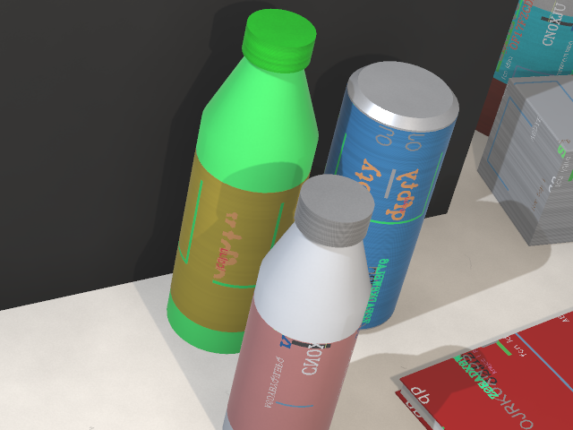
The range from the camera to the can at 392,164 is 62.7 cm.
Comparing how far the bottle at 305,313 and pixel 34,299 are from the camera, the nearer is the bottle at 305,313.
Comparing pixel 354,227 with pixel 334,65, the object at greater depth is pixel 334,65.
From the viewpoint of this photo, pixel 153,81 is 61.6 cm away.
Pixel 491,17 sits 69.9 cm from the camera.
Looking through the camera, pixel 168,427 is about 62.6 cm away.
